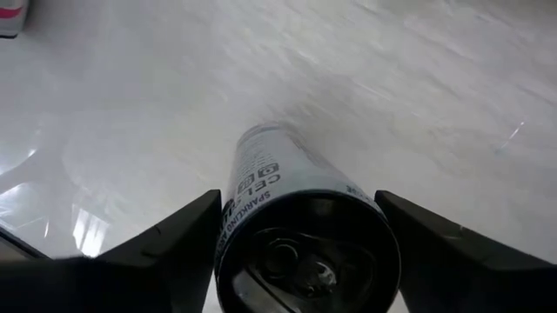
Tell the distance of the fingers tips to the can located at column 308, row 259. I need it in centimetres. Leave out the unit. 2.9
